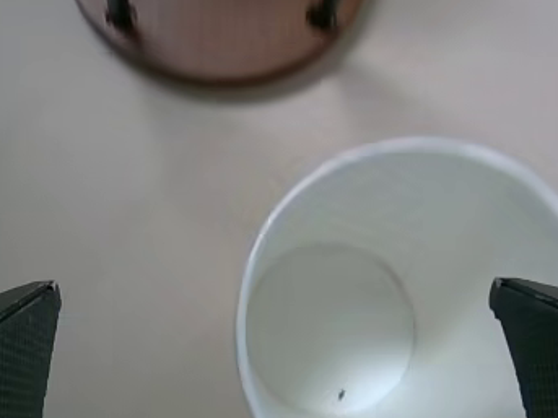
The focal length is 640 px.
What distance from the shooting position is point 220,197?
0.685 ft

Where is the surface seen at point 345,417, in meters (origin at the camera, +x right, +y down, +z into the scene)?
(0.020, 0.063, 0.195)

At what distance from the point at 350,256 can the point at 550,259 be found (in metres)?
0.077

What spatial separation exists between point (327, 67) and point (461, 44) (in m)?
0.048

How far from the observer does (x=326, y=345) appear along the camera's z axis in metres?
0.203

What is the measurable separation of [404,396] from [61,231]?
11.7 cm

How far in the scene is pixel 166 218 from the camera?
20.5cm

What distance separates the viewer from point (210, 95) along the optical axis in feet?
0.705

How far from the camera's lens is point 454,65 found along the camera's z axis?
231 mm

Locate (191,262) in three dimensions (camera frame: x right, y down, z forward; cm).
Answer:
(-2.8, 1.7, 20.3)

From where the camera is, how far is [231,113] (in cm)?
21.5

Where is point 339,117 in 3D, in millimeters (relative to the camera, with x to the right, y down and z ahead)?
(20, -30, 221)

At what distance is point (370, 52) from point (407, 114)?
2.5 centimetres

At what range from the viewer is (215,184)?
21.0 centimetres

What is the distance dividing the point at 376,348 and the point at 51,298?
0.132 m

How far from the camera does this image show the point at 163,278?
20.0 cm

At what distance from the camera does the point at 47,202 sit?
0.653ft

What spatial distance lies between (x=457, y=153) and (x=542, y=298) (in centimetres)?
4.7
